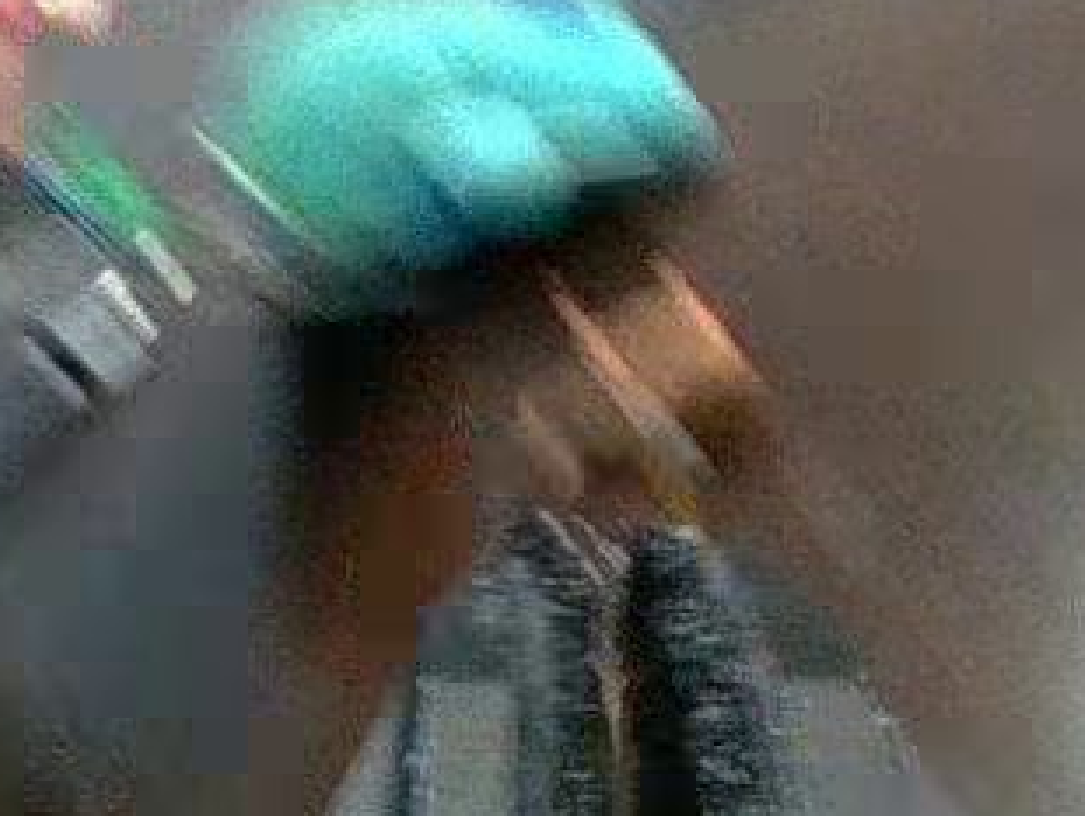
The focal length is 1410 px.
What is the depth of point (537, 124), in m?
0.255
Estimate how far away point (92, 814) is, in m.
0.201
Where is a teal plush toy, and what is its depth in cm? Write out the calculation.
Location: (414, 120)
Edge pixels: (239, 190), (635, 22)
Size in the image = sqrt((635 - 239)^2 + (190 - 22)^2) = 430 px
True size: about 8.3 cm
Depth = focal length * true size / size in the image = 1410 * 8.3 / 430 = 27.2 cm
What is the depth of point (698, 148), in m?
0.256
